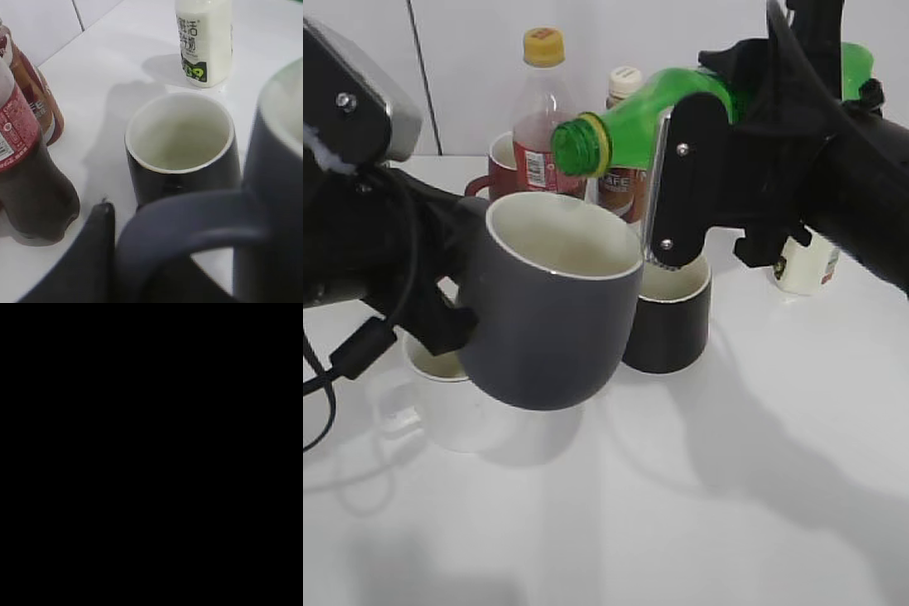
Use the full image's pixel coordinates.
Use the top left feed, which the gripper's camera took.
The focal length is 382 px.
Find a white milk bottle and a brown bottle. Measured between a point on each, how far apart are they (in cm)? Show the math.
White milk bottle: at (203, 30), depth ≈ 39.4 cm
Brown bottle: at (22, 73), depth ≈ 37.5 cm
Gap across the image ≈ 18.7 cm
Depth gap = 39.4 - 37.5 = 1.9 cm
Total distance = sqrt(gap across the image^2 + depth gap^2) = sqrt(18.7^2 + 1.9^2) = 18.8 cm
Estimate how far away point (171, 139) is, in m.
0.342
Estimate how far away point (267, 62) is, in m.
0.441
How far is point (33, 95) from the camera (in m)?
0.389
